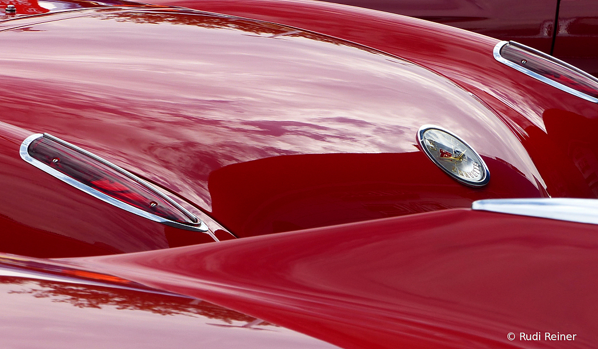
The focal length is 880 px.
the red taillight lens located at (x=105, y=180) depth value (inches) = 39.0
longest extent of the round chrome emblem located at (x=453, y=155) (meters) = 0.111
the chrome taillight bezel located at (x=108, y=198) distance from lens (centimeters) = 98.3
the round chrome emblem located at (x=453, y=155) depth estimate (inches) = 44.2
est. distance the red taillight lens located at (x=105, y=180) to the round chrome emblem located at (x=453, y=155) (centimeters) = 43.7
